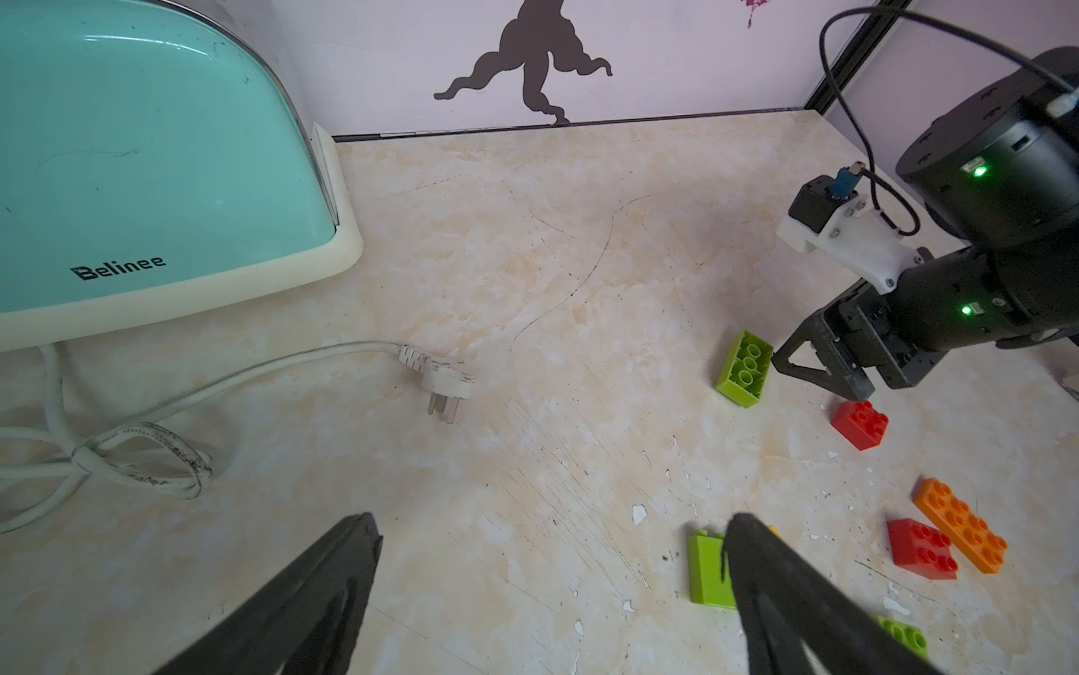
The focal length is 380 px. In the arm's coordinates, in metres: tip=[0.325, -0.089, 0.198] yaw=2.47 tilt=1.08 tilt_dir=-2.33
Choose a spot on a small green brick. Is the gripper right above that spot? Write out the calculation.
Small green brick: pixel (739, 385)
Going straight down, the gripper lands at: (497, 577)
Gap right in the image ≈ 0.203 m
Gap up in the image ≈ 0.133 m
Image right, in the arm's axes = (cos(yaw), sin(yaw)) = (cos(2.47), sin(2.47)) = (-0.783, 0.622)
Image up, in the arm's axes = (-sin(yaw), cos(yaw)) = (-0.622, -0.783)
Move = gap right × image right + gap up × image up = 0.203 × (-0.783, 0.622) + 0.133 × (-0.622, -0.783) = (-0.242, 0.022) m
Target = tip + move = (0.325, -0.089) + (-0.242, 0.022) = (0.083, -0.067) m
Distance to move = √((-0.242)² + 0.022²) = 0.243 m
Lined up (within 0.02 m)? 0.243 ≥ 0.02, so no
